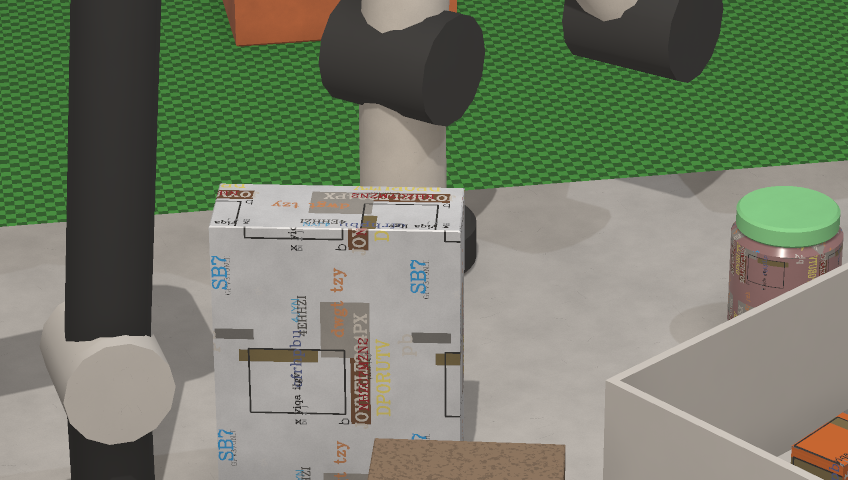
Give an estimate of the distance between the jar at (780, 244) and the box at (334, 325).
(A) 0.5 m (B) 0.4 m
B
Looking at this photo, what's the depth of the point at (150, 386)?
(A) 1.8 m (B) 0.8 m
A
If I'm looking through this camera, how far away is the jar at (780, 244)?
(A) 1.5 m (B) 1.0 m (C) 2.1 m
C
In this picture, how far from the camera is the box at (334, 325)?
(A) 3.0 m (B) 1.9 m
B
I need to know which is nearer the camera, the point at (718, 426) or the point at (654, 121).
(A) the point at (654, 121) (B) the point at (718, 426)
B
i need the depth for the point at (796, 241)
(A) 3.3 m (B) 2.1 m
B
